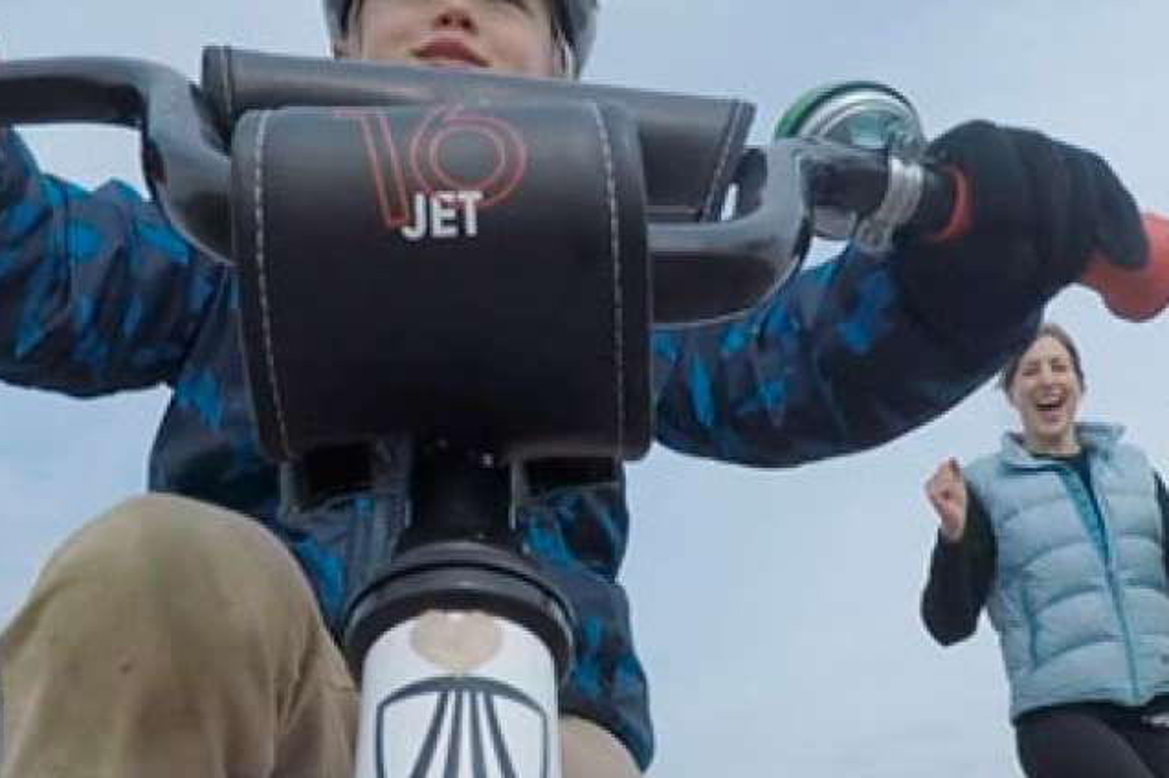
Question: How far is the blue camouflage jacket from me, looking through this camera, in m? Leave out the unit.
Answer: 0.918

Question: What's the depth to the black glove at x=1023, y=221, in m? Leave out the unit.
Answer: 0.677

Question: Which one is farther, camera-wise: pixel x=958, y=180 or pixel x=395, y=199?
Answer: pixel x=958, y=180

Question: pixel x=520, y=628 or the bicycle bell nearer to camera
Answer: pixel x=520, y=628

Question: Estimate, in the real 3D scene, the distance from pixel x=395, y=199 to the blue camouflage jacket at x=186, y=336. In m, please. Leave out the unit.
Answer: 0.406

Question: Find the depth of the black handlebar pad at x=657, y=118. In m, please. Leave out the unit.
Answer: 0.604

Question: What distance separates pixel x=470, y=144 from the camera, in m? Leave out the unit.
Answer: 0.527

